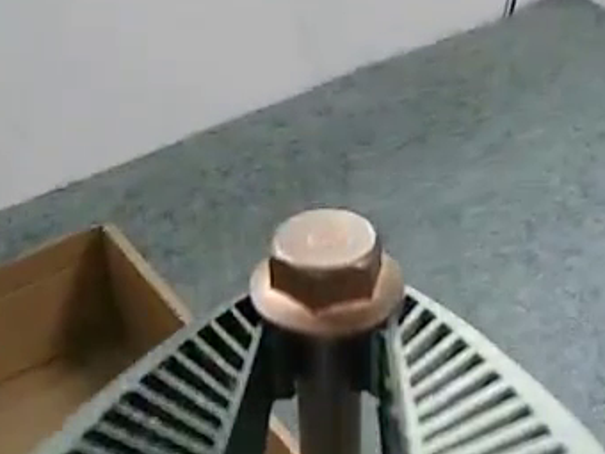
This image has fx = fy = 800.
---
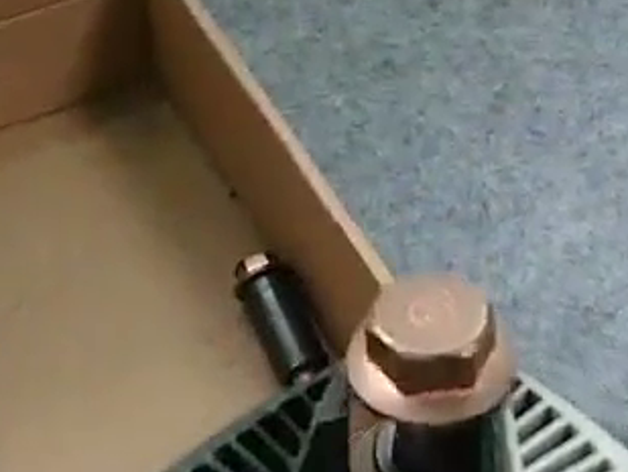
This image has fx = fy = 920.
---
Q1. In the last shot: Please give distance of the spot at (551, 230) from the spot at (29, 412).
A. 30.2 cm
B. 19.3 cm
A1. B. 19.3 cm

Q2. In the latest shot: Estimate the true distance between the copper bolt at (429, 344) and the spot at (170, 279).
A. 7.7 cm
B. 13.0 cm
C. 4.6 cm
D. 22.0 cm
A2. D. 22.0 cm

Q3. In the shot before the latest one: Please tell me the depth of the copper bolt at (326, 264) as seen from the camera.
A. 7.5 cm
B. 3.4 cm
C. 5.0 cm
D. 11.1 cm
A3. D. 11.1 cm

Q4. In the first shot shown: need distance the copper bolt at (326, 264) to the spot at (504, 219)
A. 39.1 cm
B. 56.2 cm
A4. A. 39.1 cm

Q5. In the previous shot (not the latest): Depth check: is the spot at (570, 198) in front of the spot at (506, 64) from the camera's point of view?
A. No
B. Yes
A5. B. Yes

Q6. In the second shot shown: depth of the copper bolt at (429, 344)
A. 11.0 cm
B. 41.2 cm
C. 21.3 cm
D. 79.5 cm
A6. A. 11.0 cm

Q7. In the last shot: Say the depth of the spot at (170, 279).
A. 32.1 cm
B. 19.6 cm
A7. A. 32.1 cm

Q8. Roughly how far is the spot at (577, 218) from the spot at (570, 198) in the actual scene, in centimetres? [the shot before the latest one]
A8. 2.0 cm

